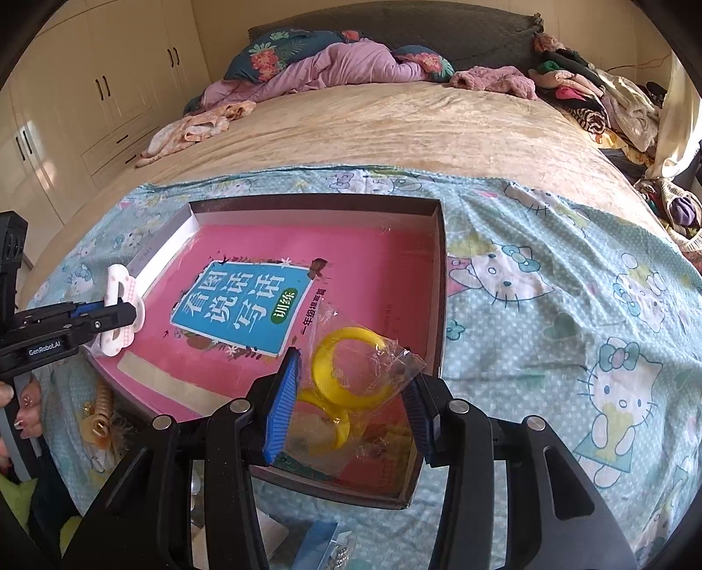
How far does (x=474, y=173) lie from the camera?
0.329 metres

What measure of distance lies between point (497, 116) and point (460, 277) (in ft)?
2.204

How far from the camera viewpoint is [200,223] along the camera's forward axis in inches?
12.08

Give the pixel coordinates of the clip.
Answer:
(115, 284)

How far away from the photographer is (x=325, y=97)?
2.814ft

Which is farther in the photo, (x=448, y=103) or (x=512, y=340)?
(x=448, y=103)

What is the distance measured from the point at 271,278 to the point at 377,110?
61.1cm

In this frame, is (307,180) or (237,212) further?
(307,180)

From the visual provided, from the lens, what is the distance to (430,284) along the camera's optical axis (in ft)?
0.671

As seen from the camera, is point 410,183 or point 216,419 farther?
point 410,183

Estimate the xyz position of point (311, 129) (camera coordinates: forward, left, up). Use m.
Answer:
(0.537, 0.085, 0.365)

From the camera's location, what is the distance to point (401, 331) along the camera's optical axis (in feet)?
0.588

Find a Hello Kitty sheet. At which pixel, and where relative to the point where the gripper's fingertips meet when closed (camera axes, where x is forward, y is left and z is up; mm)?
[548,307], offset (41, -157, 21)

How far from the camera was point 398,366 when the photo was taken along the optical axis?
9.7 cm

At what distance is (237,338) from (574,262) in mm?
315

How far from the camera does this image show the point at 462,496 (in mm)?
42

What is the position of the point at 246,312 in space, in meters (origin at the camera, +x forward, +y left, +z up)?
(0.203, 0.081, -0.020)

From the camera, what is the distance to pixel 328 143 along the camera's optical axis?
1.454 feet

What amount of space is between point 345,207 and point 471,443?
0.230m

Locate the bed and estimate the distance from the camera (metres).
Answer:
(333, 65), 0.996 metres
